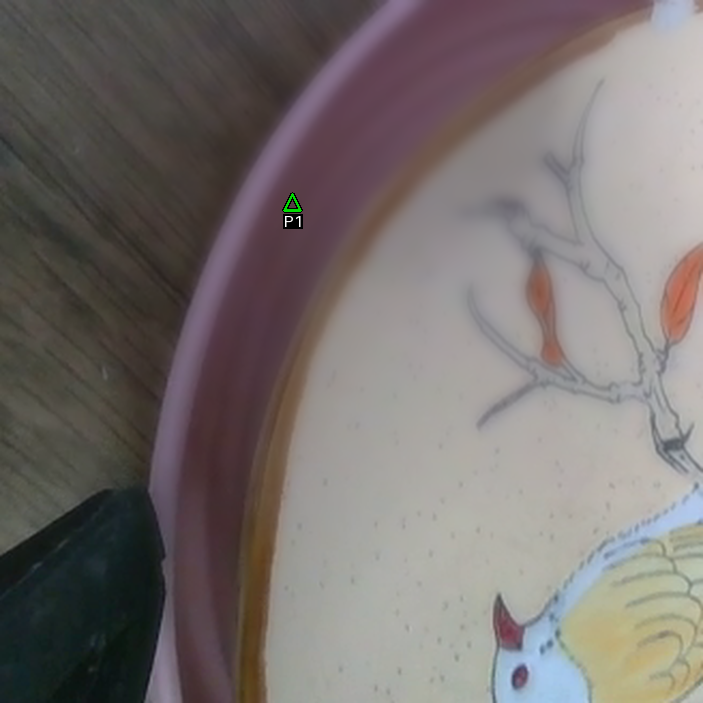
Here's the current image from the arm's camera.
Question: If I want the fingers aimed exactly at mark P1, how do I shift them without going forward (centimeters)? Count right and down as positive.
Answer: -2.5, -2.2

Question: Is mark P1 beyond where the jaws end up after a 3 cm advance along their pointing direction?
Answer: Yes.

